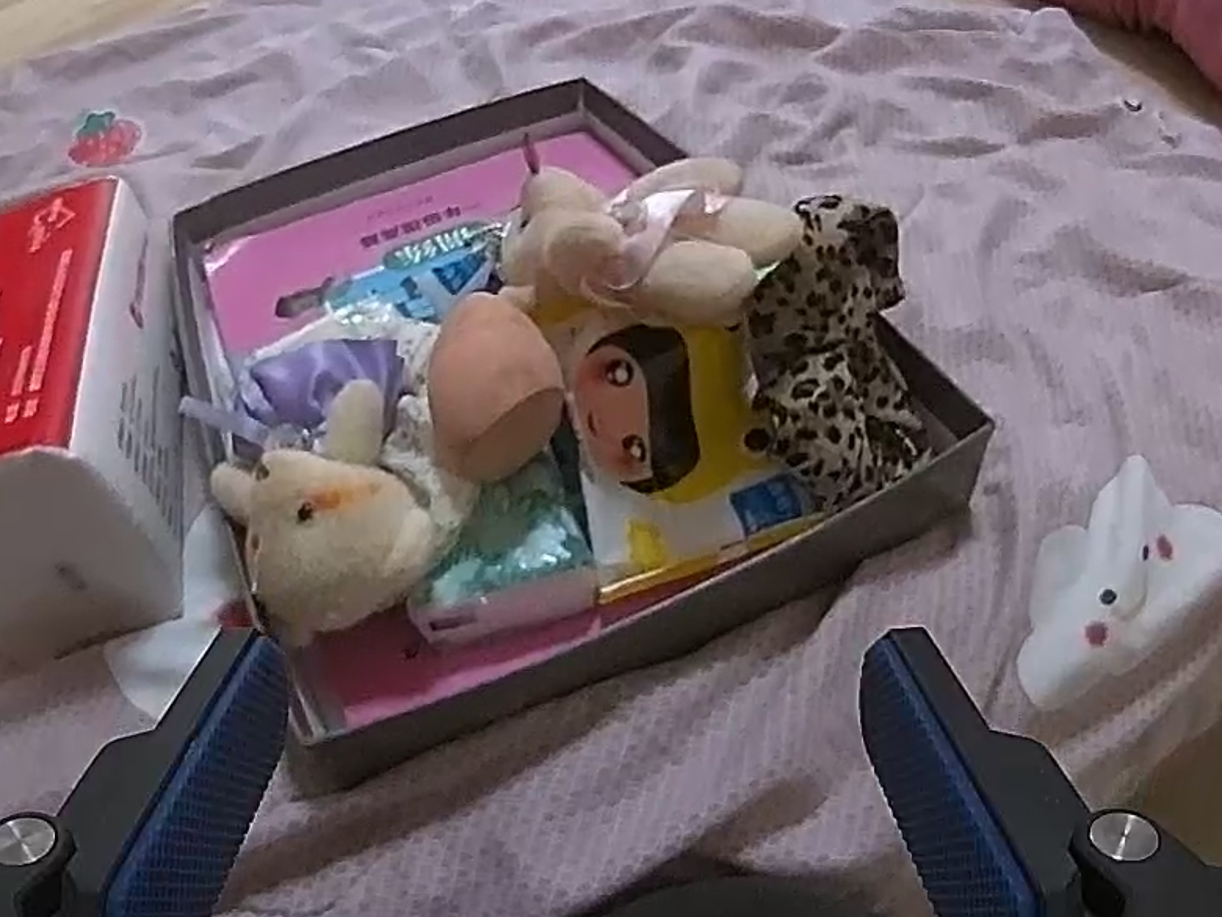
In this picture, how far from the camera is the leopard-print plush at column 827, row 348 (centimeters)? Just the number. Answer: 28.0
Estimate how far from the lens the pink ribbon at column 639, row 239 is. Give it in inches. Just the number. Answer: 10.2
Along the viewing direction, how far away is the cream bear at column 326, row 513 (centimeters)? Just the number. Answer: 25.0
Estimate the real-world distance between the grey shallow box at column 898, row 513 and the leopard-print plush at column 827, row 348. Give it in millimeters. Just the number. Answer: 54
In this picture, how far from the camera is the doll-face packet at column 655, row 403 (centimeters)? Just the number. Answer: 28.6
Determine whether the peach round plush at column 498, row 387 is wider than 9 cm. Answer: no
